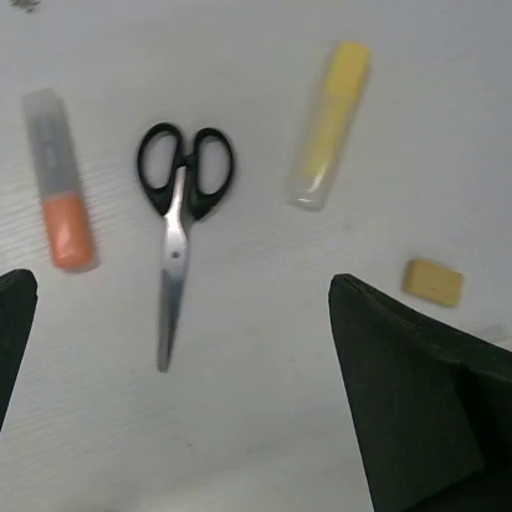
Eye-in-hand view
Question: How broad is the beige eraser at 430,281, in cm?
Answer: 2.4 cm.

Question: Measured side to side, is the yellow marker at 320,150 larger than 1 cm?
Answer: Yes.

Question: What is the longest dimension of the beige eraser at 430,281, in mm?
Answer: 36 mm.

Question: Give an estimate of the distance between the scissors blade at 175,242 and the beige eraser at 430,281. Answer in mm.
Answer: 163 mm.

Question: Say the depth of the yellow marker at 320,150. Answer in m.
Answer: 0.317 m.

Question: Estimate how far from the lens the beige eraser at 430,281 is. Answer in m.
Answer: 0.305 m.

